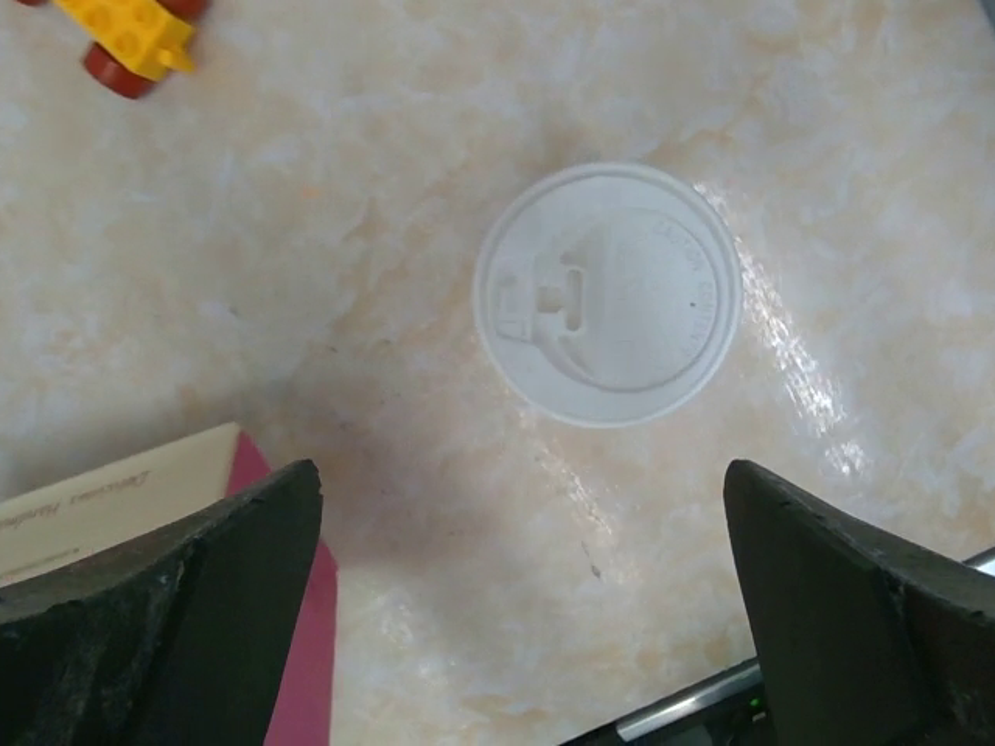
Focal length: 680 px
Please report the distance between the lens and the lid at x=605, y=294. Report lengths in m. 0.215m.
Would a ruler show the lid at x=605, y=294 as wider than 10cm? No.
